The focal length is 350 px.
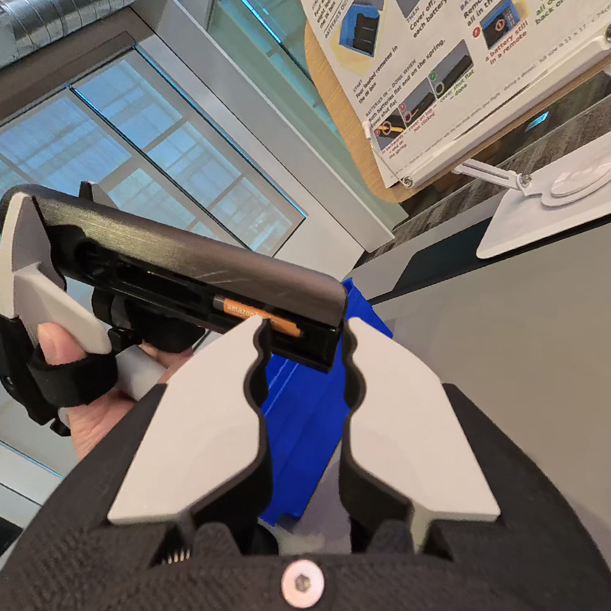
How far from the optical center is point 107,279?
0.170 m

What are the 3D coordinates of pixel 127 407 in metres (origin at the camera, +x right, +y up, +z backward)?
(-0.098, -0.058, -0.191)

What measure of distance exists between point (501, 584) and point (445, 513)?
0.012 m

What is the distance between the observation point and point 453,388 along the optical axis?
9.1 cm

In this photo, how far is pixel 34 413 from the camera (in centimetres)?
18.8

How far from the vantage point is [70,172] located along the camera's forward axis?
283.5cm

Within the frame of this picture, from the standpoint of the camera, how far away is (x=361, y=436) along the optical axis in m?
0.076

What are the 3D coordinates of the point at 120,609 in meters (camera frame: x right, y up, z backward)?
(-0.025, -0.041, -0.044)

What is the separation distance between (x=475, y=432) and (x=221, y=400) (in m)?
0.060

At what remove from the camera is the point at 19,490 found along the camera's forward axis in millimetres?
2149

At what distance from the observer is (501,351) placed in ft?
1.031

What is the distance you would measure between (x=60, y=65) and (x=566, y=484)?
3872mm

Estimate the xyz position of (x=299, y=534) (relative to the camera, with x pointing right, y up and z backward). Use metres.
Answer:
(-0.005, -0.238, -0.343)

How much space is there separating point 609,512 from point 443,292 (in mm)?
322

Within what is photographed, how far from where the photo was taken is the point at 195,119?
342.6cm

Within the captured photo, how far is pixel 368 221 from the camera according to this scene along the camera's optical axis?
3563mm
